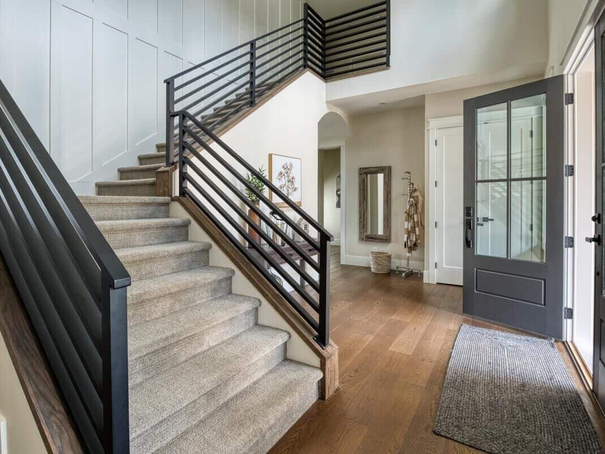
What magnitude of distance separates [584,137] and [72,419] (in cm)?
364

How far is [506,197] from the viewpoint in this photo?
3.26 m

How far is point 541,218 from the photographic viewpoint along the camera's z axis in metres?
3.03

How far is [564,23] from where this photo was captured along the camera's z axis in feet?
8.81

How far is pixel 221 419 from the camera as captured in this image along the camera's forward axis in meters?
1.56

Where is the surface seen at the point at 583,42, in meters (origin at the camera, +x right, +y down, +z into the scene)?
(1.84, -1.21, 2.31)

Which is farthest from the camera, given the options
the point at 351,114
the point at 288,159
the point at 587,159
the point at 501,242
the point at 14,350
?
the point at 351,114

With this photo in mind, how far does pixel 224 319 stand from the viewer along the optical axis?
1.96 metres

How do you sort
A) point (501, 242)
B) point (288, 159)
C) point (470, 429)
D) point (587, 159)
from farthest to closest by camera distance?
point (288, 159) → point (501, 242) → point (587, 159) → point (470, 429)

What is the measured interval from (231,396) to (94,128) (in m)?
2.97

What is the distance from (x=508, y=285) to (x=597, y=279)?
4.27 ft

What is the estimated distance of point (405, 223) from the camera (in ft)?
17.8

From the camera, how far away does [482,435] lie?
1732 mm

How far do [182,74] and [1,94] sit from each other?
5.68 feet

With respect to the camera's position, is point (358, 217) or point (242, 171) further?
point (358, 217)

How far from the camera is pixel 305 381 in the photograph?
6.25ft

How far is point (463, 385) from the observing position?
219 centimetres

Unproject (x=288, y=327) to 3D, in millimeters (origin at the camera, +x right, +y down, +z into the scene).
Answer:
(-84, 615, 2130)

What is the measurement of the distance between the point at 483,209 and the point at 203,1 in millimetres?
4164

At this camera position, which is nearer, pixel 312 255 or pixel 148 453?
pixel 148 453

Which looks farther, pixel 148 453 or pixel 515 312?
pixel 515 312

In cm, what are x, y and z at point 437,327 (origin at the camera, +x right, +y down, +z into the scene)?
(124, 93, 322)

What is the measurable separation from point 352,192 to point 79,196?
4.50 meters
